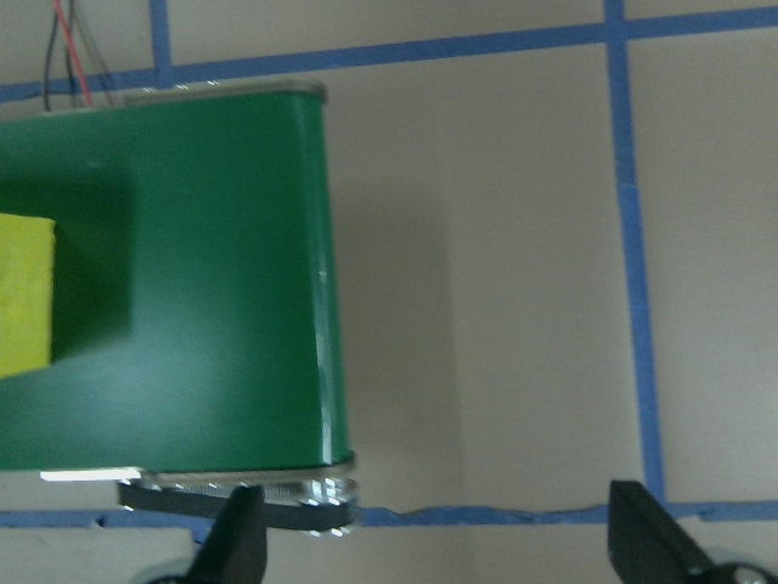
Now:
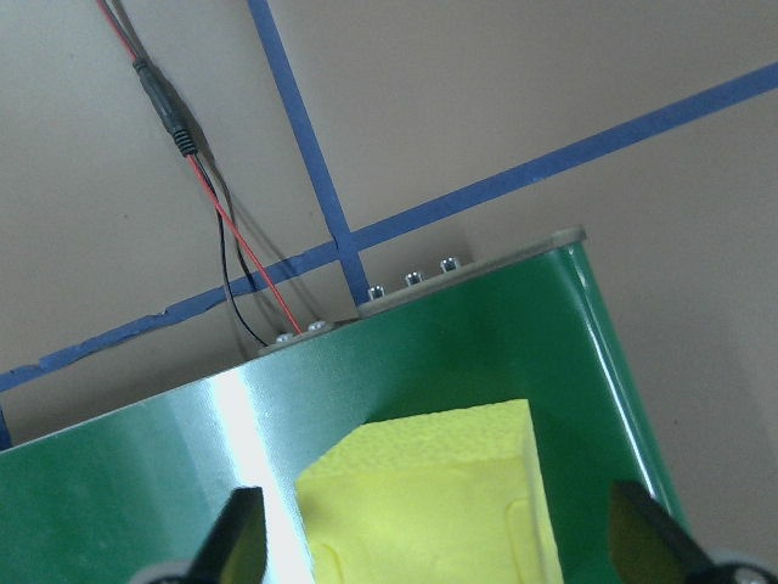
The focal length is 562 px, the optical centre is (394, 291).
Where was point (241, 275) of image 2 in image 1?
[62, 76]
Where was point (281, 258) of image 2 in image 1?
[104, 71]
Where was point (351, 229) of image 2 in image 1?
[174, 63]
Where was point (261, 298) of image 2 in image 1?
[77, 101]
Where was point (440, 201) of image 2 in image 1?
[255, 61]
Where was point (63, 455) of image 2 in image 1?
out of view
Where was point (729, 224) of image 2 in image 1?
[471, 149]
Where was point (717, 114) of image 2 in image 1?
[488, 58]
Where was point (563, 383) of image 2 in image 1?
[271, 202]
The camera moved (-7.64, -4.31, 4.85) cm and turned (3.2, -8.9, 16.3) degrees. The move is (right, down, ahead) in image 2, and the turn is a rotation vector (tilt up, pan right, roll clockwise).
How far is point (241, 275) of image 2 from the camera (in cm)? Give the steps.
Match in image 1: (62, 76)
Lens distortion: small
Corrected for the turn = (62, 76) rotated by (-3.2, 8.9, -16.3) degrees = (136, 206)
Parallax in x = 136 - 241 = -105 px
Pixels from centre = 136 - 394 = -258 px
Depth = (focal length * move right - pixels from centre * move ahead) / parallax = (562 * (-7.64) - (-258) * 4.85) / (-105) = (-4293.68 - (-1251.3)) / (-105) = -3042.38 / (-105) = 29.0 cm
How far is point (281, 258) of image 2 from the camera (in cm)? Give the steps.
Match in image 1: (104, 71)
Lens distortion: small
Corrected for the turn = (104, 71) rotated by (-3.2, 8.9, -16.3) degrees = (169, 190)
Parallax in x = 169 - 281 = -112 px
Pixels from centre = 169 - 394 = -225 px
Depth = (focal length * move right - pixels from centre * move ahead) / parallax = (562 * (-7.64) - (-225) * 4.85) / (-112) = (-4293.68 - (-1091.25)) / (-112) = -3202.43 / (-112) = 28.6 cm
